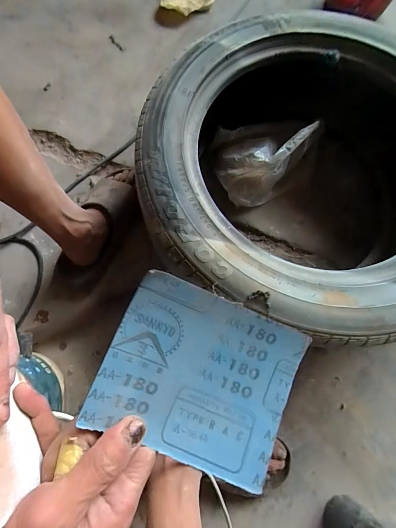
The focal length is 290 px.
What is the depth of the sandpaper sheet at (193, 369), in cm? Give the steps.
Endpoints: (108, 347), (283, 413)
Real size: about 13.3 cm
Size in the image = sqrt((283 - 108)^2 + (413 - 347)^2) = 187 px
Depth = focal length * real size / size in the image = 290 * 13.3 / 187 = 20.6 cm
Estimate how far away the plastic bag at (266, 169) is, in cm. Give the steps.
Endpoints: (211, 144), (316, 144)
Real size: about 22.1 cm
Size in the image = 316 - 211 = 105 px
Depth = focal length * real size / size in the image = 290 * 22.1 / 105 = 61.0 cm
